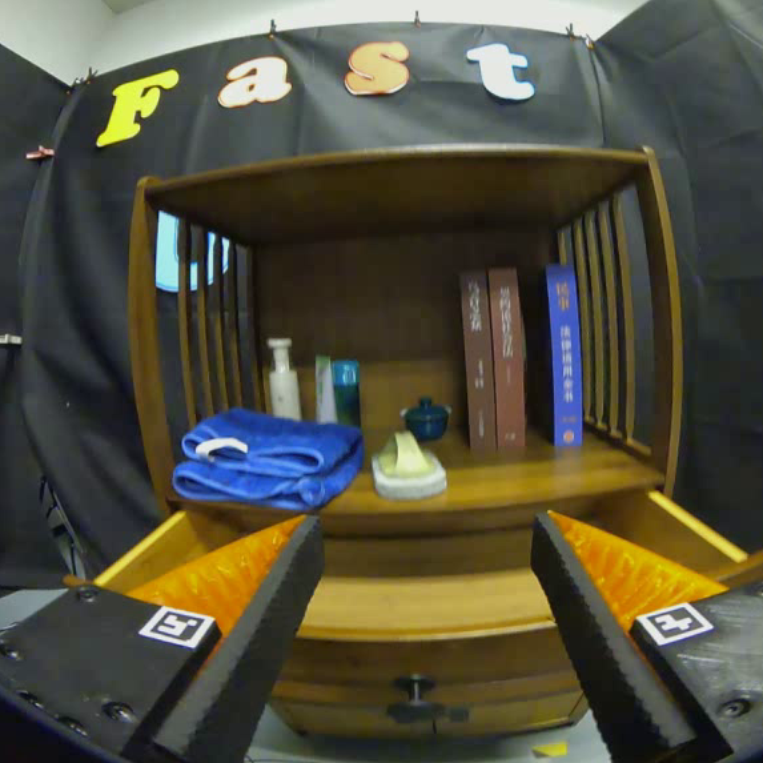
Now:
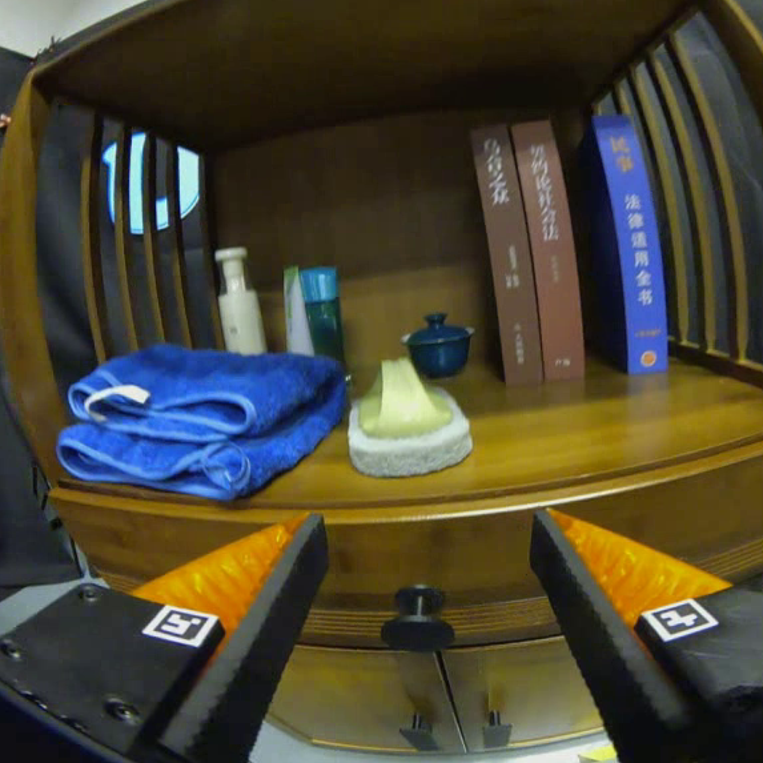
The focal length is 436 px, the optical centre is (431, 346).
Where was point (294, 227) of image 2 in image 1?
[321, 317]
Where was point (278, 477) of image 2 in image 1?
[334, 498]
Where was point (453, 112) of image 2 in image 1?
[450, 236]
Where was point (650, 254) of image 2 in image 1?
[574, 367]
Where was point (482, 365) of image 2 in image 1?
[455, 433]
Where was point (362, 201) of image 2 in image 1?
[376, 304]
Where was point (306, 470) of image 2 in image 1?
[348, 495]
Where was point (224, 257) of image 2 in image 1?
[275, 345]
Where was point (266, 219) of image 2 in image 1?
[300, 309]
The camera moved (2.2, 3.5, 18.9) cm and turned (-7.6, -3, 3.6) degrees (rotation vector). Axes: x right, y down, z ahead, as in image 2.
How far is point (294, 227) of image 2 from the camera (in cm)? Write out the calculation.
In image 1: (321, 317)
Lens distortion: too large to triangulate
Depth ~ 50.7 cm
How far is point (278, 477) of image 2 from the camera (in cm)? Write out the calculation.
In image 1: (334, 498)
Lens distortion: too large to triangulate
Depth ~ 23.3 cm
